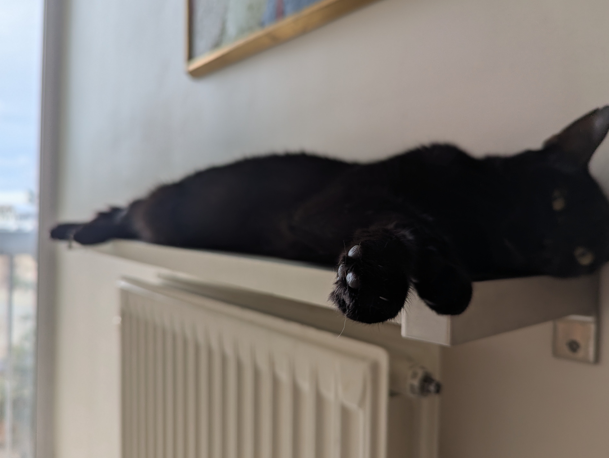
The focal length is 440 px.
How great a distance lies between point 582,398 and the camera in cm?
48

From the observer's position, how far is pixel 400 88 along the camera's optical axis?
2.16 ft

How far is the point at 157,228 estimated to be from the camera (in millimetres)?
843

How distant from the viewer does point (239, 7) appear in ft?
2.94

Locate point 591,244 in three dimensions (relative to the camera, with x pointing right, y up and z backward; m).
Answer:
(0.24, -0.01, -0.37)

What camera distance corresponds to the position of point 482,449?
0.56 metres

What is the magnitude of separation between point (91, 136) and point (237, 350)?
112 centimetres

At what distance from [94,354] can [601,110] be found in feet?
4.99

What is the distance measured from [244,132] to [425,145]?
1.64 feet

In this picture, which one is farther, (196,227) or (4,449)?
(4,449)

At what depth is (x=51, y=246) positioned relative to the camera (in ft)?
5.43

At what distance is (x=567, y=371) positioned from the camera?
1.61ft

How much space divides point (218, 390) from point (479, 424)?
15.6 inches

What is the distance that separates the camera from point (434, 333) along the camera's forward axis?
298mm

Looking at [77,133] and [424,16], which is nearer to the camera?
[424,16]

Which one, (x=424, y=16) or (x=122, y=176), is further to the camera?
(x=122, y=176)

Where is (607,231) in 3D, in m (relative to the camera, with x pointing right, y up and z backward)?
(0.26, 0.00, -0.38)

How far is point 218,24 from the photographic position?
3.13 feet

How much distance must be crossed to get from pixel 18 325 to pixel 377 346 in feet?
5.11

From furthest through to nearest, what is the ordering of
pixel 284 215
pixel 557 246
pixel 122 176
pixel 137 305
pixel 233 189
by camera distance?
1. pixel 122 176
2. pixel 137 305
3. pixel 233 189
4. pixel 284 215
5. pixel 557 246

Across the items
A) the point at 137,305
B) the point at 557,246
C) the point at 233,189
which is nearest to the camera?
the point at 557,246

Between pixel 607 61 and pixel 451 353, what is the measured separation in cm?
39

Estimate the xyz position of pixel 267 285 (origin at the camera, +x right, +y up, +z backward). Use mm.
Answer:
(-41, -62, -477)
